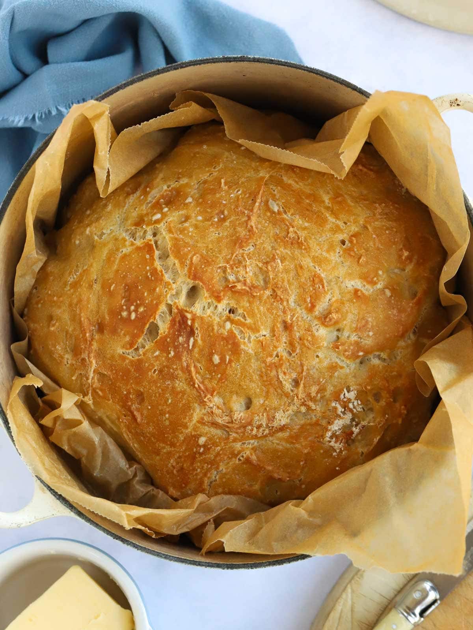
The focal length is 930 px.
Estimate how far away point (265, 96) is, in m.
0.485
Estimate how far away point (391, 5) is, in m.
0.566
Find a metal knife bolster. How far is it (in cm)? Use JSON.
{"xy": [417, 600], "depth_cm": 53.3}
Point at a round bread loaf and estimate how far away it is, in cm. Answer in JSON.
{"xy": [242, 318], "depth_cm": 45.4}
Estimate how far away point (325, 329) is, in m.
0.457
